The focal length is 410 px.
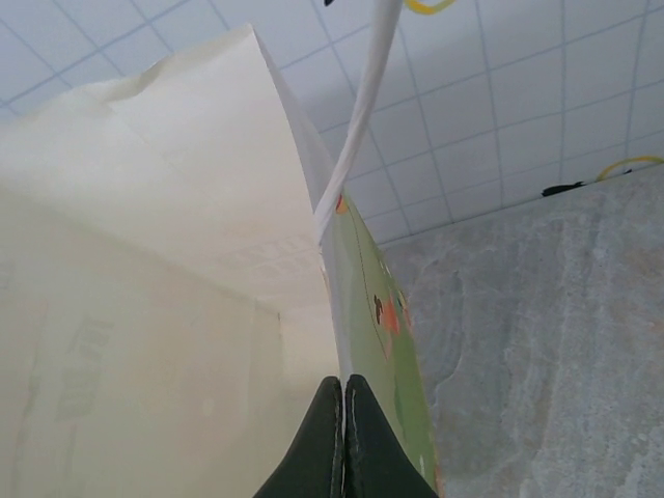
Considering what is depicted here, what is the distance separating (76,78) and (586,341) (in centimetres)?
58.1

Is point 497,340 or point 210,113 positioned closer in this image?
point 210,113

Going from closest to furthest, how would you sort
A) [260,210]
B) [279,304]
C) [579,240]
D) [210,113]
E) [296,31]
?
[210,113], [260,210], [279,304], [296,31], [579,240]

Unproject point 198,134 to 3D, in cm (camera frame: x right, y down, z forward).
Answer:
(-4.1, -3.4, 12.0)

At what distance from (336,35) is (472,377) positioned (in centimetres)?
36.9

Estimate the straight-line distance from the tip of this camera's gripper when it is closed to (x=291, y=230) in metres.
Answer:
0.088

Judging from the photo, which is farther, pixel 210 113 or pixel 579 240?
pixel 579 240

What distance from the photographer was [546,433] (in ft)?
1.215

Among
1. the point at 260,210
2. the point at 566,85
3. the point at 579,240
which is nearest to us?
the point at 260,210

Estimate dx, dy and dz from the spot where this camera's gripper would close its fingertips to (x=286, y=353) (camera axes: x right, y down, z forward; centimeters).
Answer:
(-3.0, 2.4, 13.7)

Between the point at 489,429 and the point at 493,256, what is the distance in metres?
0.202

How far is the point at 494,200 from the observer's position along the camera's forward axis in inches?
21.69

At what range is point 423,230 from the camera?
1.959 ft

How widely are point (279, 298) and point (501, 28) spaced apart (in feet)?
1.102

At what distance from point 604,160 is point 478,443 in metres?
0.373

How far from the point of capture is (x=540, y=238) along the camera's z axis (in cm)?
48.7

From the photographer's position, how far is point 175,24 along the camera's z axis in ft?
1.224

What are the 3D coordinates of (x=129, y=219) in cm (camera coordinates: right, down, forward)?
(-8.2, -1.2, 16.0)

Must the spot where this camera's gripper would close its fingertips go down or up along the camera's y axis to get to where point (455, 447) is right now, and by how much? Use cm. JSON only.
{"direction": "down", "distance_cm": 15.9}

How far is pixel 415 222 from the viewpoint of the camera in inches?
22.95

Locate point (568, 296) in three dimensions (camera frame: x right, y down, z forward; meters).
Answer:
(0.250, 0.050, 0.434)

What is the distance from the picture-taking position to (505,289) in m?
0.467

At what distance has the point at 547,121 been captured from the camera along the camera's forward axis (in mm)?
456

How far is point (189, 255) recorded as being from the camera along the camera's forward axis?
18.5cm

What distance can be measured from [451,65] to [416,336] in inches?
11.74

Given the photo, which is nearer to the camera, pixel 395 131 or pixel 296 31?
pixel 296 31

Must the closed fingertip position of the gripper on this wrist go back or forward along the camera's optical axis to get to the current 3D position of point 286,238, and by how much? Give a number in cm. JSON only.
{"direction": "forward", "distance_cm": 7.9}
